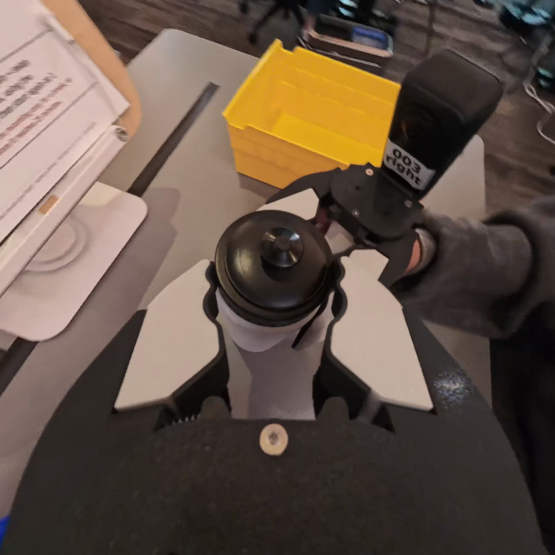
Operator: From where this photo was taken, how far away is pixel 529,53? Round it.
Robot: 218 cm.
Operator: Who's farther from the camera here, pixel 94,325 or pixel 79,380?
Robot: Pixel 94,325.
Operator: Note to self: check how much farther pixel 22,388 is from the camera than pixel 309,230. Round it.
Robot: 13 cm.
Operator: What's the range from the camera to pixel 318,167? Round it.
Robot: 33 cm.
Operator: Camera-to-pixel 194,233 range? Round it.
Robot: 35 cm.
